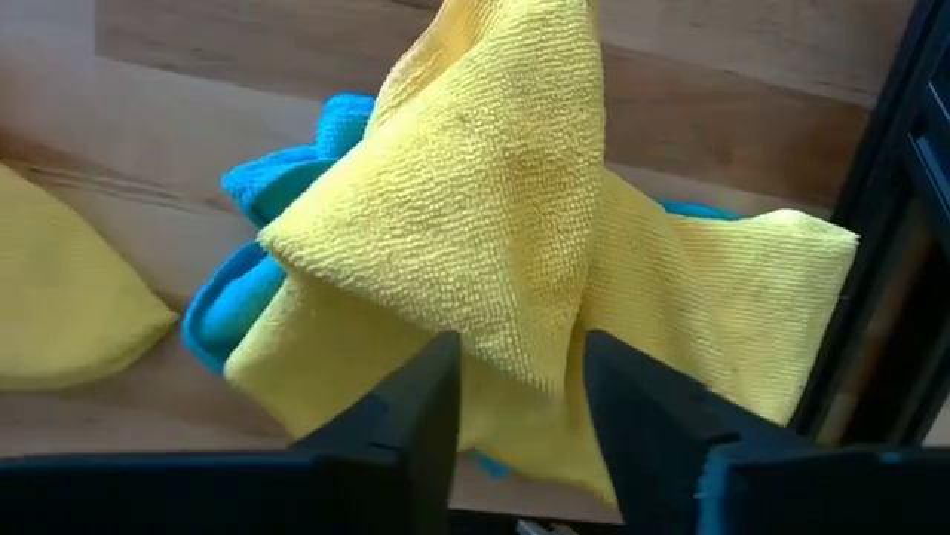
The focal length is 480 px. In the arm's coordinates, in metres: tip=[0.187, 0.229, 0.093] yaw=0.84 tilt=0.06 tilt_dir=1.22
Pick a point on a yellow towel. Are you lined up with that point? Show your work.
Yellow towel: at (469, 229)
Spot straight below the gripper: (513, 294)
Gap right in the image ≈ -0.012 m
Gap up in the image ≈ 0.018 m
Image right, in the arm's axes = (cos(yaw), sin(yaw)) = (cos(0.84), sin(0.84)) = (0.667, 0.745)
Image up, in the arm's axes = (-sin(yaw), cos(yaw)) = (-0.745, 0.667)
Move = gap right * image right + gap up * image up = -0.012 * (0.667, 0.745) + 0.018 * (-0.745, 0.667) = (-0.021, 0.003) m
Goal = tip + move = (0.187, 0.229) + (-0.021, 0.003) = (0.166, 0.232) m
Length of the move = sqrt((-0.021)^2 + 0.003^2) = 0.021 m
Lined up (within 0.02 m)? 0.021 >= 0.02, so no
